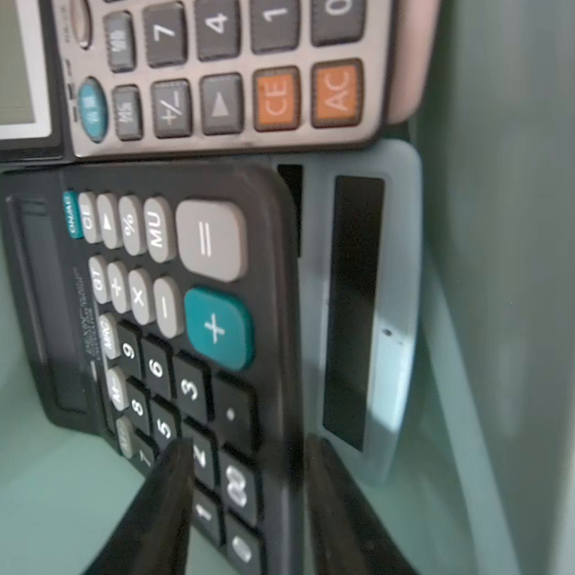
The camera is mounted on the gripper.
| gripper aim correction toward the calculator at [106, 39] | left by 49 millimetres and up by 91 millimetres |
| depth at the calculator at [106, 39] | 122 millimetres |
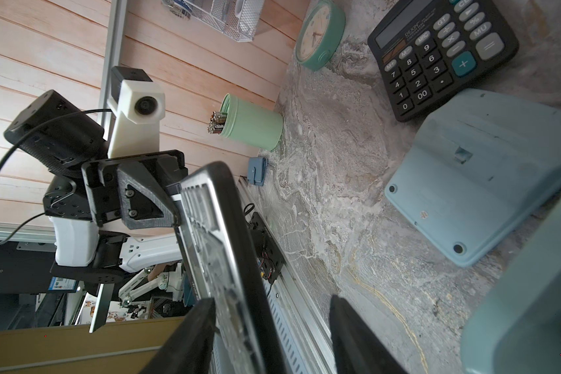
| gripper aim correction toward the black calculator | right by 195 millimetres and up by 115 millimetres |
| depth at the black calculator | 256 millimetres |
